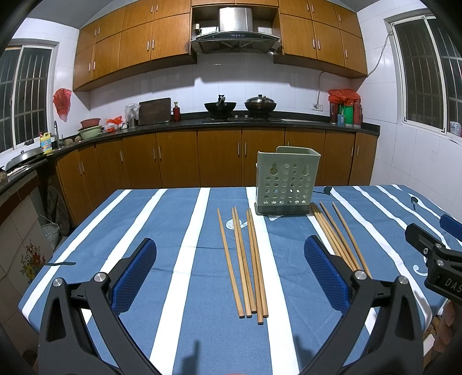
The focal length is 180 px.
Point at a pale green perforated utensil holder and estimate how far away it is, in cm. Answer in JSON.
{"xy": [287, 181], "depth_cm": 36.0}
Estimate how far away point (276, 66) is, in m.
1.686
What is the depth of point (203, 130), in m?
1.440
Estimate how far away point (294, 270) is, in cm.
24.4
